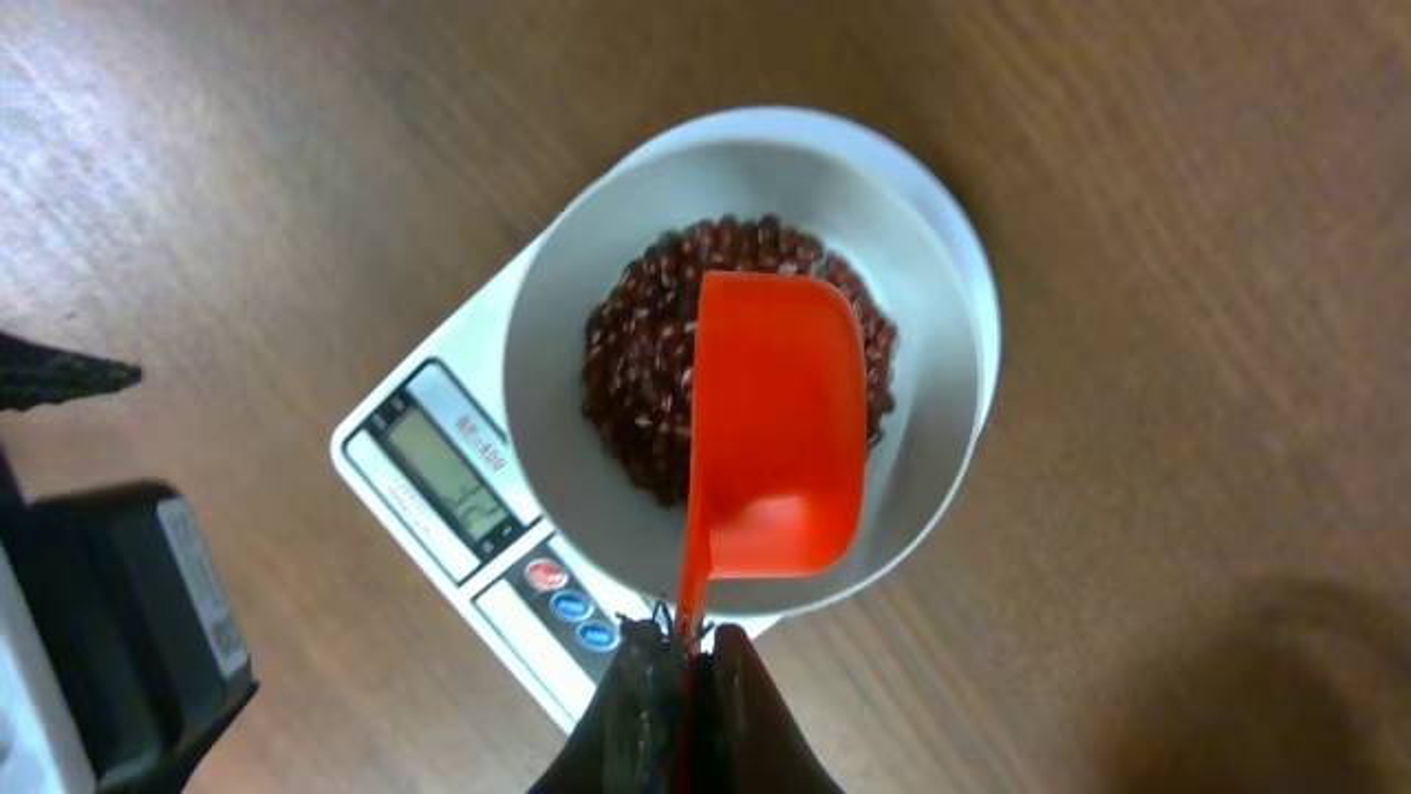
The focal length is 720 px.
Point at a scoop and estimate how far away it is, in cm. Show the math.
Position in the image: (781, 376)
Opposite edges: (692, 453), (864, 464)
Apparent size = sqrt((864 - 692)^2 + (464 - 453)^2) = 172 px
Actual size: about 3.0 cm
Distance from the camera = focal length * actual size / apparent size = 720 * 3.0 / 172 = 12.6 cm
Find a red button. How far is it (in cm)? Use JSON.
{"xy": [545, 574], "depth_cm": 25.7}
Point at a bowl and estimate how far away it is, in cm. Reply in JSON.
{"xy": [741, 177], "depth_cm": 19.1}
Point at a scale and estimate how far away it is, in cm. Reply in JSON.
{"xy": [424, 455], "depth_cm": 25.7}
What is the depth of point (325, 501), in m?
0.282
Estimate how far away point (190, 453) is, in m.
0.284
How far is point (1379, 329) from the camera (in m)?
0.246
